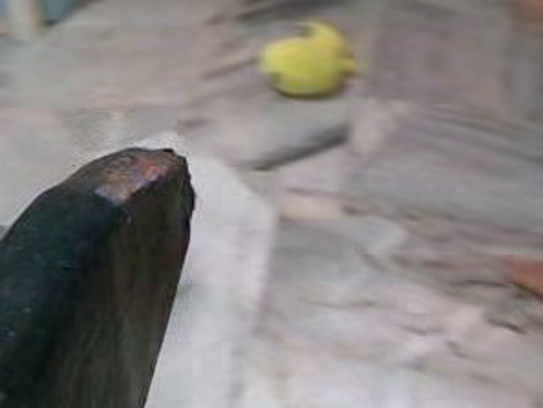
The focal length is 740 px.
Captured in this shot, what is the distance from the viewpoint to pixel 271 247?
1.159 m

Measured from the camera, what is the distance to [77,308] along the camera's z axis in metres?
0.070

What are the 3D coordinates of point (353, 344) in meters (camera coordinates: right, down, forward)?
(0.115, 0.191, 1.029)

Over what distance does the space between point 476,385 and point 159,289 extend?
95.6cm

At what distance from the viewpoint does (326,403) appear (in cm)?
96.9

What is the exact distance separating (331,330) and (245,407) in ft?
0.523

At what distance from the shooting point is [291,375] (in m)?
0.998

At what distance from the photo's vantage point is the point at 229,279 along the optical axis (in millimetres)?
1118

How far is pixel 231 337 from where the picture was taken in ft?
3.417

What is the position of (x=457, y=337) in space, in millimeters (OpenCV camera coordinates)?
(262, 186, 1034)

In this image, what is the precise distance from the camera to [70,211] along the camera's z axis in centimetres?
7.7

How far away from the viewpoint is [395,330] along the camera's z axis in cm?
104.4

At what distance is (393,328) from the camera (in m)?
1.047

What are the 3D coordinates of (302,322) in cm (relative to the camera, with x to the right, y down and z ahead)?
(4.6, 16.4, 105.8)
